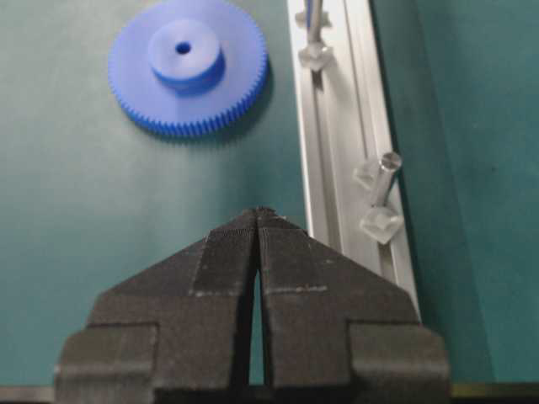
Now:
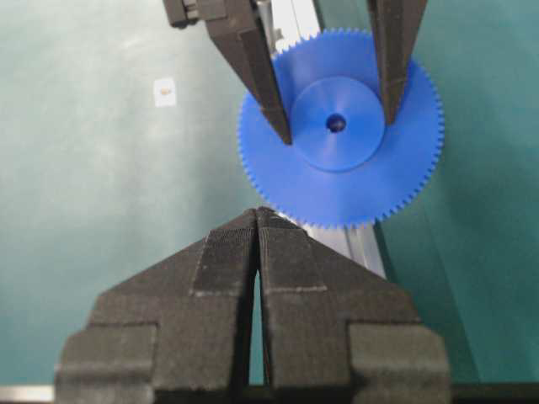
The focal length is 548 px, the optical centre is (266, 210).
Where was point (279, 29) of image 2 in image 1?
[326, 13]
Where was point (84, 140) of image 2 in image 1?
[100, 120]
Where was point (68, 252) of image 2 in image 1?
[78, 250]
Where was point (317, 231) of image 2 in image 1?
hidden
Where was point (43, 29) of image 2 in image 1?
out of view
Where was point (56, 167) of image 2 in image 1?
[68, 148]
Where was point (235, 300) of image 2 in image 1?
on the gripper
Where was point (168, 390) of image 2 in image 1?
on the gripper
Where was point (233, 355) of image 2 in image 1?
on the gripper
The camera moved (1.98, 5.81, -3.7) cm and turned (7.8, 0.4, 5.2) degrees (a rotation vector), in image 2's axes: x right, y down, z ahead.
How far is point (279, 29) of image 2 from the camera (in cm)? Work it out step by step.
Match in image 1: (326, 13)
Lens distortion: small
Corrected for the turn = (326, 13) rotated by (-7.8, -0.4, -5.2) degrees = (306, 90)
Parallax in y = 90 - 29 = 61 px
Pixels from centre = 90 - 210 = -120 px
Depth = (focal length · move down - pixels from centre · move ahead) / parallax = (548 · 5.81 - (-120) · (-3.7)) / 61 = (3183.88 - 444) / 61 = 2739.88 / 61 = 44.9 cm
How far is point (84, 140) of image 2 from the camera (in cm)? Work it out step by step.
Match in image 1: (100, 120)
Lens distortion: small
Corrected for the turn = (100, 120) rotated by (-7.8, -0.4, -5.2) degrees = (94, 211)
Parallax in y = 211 - 140 = 71 px
Pixels from centre = 211 - 210 = 1 px
Depth = (focal length · move down - pixels from centre · move ahead) / parallax = (548 · 5.81 - 1 · (-3.7)) / 71 = (3183.88 - (-3.7)) / 71 = 3187.58 / 71 = 44.9 cm
